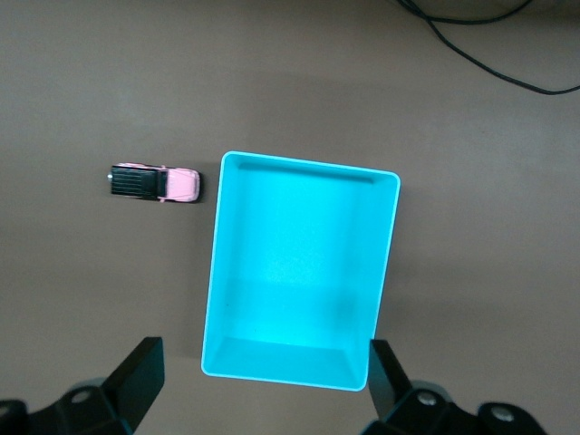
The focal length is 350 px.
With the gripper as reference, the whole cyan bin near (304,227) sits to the right.
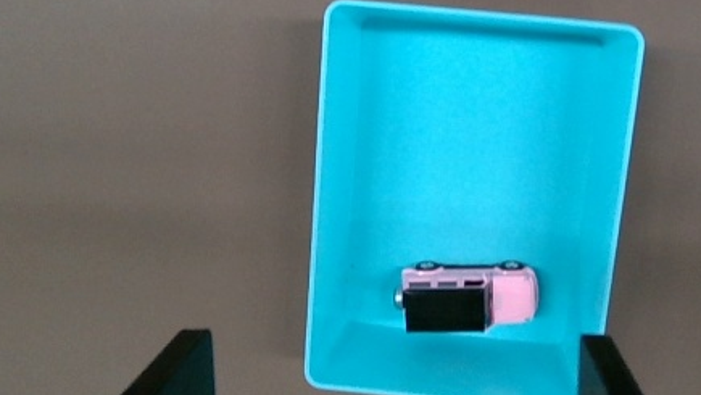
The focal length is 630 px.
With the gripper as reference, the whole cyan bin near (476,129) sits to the right.
